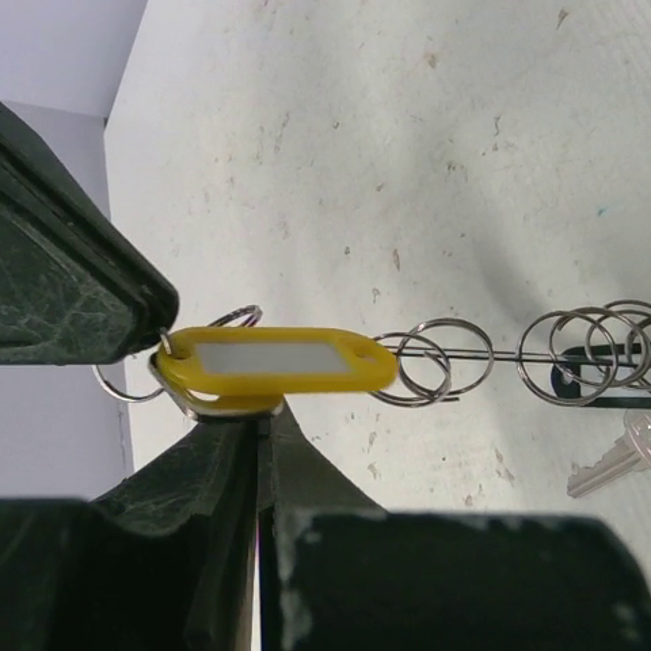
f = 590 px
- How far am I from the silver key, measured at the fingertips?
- 13.5 cm away.
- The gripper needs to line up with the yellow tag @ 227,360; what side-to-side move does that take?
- Just about 0.4 cm left.
